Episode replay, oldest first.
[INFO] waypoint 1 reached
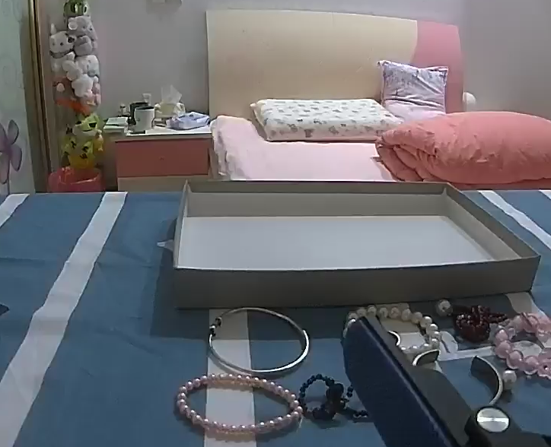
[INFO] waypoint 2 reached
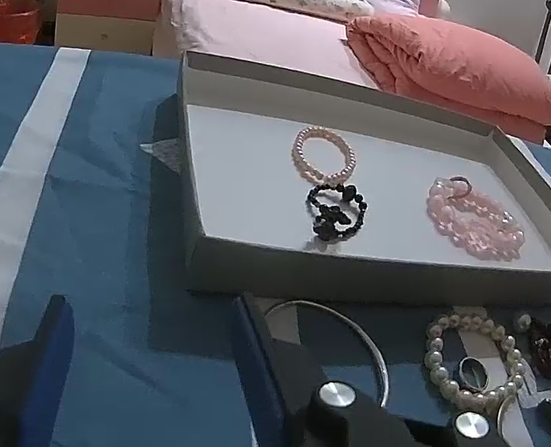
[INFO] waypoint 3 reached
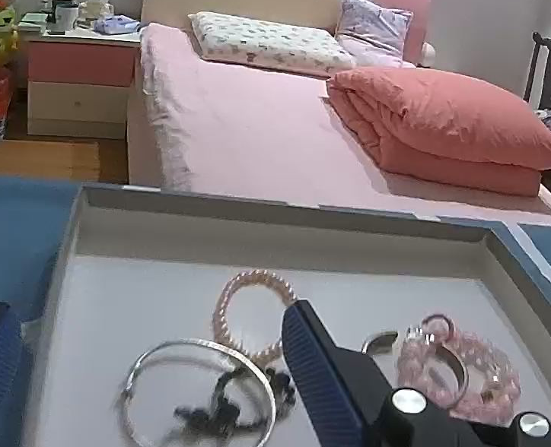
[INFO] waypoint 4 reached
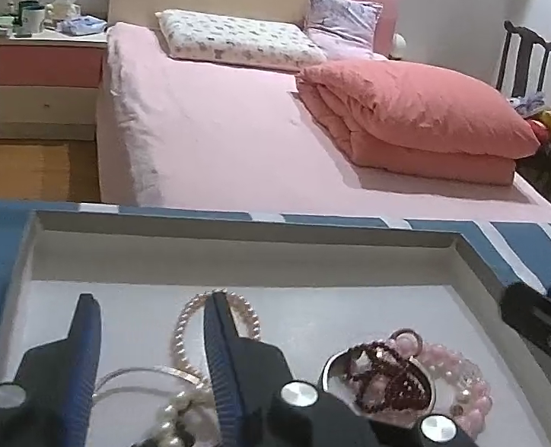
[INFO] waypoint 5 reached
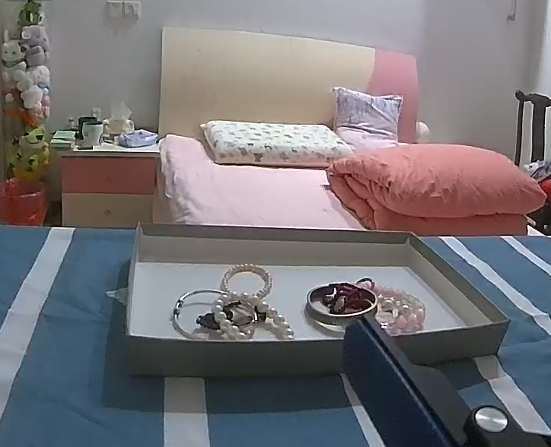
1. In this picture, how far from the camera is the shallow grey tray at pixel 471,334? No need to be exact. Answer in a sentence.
The scene depth at the shallow grey tray at pixel 471,334 is 0.4 m.
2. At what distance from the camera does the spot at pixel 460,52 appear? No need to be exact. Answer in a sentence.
The camera is separated from the spot at pixel 460,52 by 2.7 m.
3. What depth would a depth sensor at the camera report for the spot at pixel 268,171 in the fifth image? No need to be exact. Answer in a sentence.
From the look of it, the spot at pixel 268,171 in the fifth image is 1.9 m from the camera.
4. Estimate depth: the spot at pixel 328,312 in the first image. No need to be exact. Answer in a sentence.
Measured from the camera, the spot at pixel 328,312 in the first image is 0.4 m away.
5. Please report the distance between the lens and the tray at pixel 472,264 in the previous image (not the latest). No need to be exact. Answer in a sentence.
Measured from the camera, the tray at pixel 472,264 in the previous image (not the latest) is 0.4 m away.
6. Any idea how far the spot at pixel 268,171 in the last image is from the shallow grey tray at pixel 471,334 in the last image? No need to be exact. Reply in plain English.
Straight-line distance, the spot at pixel 268,171 in the last image to the shallow grey tray at pixel 471,334 in the last image: 1.6 m.
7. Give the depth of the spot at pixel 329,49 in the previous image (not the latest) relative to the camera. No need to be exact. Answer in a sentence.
Seen from the camera, the spot at pixel 329,49 in the previous image (not the latest) lies at a depth of 2.0 m.
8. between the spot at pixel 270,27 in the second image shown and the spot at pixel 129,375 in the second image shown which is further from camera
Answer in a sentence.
Between the spot at pixel 270,27 in the second image shown and the spot at pixel 129,375 in the second image shown, the one lying at greater depth is the spot at pixel 270,27 in the second image shown.
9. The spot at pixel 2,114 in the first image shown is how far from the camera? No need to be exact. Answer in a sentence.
Seen from the camera, the spot at pixel 2,114 in the first image shown lies at a depth of 1.6 m.
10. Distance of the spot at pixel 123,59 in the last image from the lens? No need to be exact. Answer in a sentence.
The spot at pixel 123,59 in the last image has a depth from the camera of 2.1 m.
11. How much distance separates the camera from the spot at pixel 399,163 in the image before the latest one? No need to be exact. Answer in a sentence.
Looking through the camera, the spot at pixel 399,163 in the image before the latest one is about 1.3 m away.
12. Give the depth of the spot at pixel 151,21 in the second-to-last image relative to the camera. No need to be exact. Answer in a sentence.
The z-distance from the camera to the spot at pixel 151,21 in the second-to-last image is 1.9 m.
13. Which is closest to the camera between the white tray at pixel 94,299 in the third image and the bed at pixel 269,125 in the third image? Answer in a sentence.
Of the bed at pixel 269,125 in the third image and the white tray at pixel 94,299 in the third image, the one nearer the lens is the white tray.
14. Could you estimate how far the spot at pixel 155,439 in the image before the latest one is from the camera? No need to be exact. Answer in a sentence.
The scene depth at the spot at pixel 155,439 in the image before the latest one is 0.2 m.
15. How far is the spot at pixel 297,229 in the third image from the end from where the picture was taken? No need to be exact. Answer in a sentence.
The spot at pixel 297,229 in the third image from the end appears at a camera distance of 0.3 m.
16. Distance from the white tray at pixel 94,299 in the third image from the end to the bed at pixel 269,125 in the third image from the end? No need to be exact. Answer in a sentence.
Measured in 3D, the distance from the bed at pixel 269,125 in the third image from the end to the white tray at pixel 94,299 in the third image from the end is 1.1 m.
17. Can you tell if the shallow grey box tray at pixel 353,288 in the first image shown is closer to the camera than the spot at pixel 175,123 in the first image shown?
Yes
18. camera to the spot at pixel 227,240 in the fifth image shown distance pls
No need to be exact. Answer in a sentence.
From where the picture was taken, the spot at pixel 227,240 in the fifth image shown is about 0.5 m away.
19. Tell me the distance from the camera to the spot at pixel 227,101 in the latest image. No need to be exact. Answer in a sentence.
The range from the camera to the spot at pixel 227,101 in the latest image is 2.3 m.
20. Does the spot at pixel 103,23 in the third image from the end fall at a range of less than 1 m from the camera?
No
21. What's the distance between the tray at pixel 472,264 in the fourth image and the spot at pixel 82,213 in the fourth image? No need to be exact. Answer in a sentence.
The spot at pixel 82,213 in the fourth image lies at a distance from the tray at pixel 472,264 in the fourth image of about 0.3 m.
